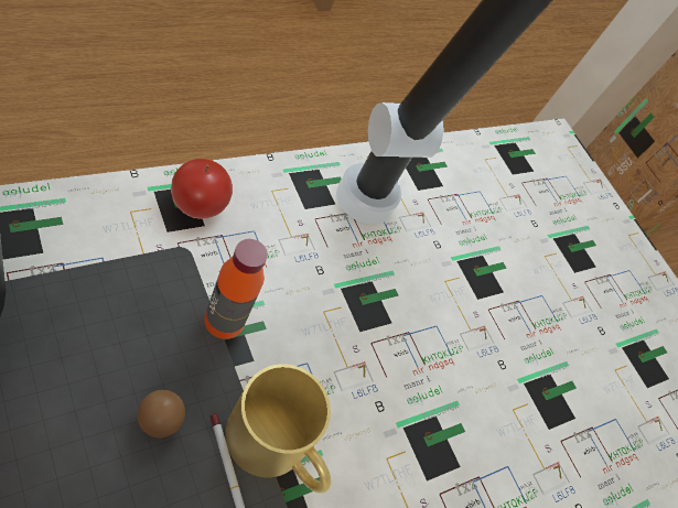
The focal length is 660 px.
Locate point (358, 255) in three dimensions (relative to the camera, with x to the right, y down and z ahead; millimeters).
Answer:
(25, 1, 819)

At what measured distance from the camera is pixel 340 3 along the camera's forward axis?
219.5cm

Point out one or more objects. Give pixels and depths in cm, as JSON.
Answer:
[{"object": "bottle", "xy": [236, 290], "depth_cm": 62.1}, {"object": "pen", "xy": [229, 472], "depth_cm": 62.4}, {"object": "ball", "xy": [161, 413], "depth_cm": 59.9}, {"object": "mug", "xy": [281, 423], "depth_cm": 66.8}]

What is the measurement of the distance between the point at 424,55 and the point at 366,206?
1.52 meters

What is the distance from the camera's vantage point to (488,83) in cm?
221.9

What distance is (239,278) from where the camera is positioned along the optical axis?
0.61 meters

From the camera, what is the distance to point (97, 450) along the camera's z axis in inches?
23.84

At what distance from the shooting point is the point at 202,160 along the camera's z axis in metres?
0.74

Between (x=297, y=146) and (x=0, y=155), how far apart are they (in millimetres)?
718

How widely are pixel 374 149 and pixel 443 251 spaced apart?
0.18 metres

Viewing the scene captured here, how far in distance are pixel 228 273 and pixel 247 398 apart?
132 millimetres

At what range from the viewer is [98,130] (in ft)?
5.29

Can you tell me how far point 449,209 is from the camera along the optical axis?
2.985 ft

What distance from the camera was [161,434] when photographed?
0.60 m

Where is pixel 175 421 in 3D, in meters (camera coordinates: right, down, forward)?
(-0.147, 0.151, 0.606)
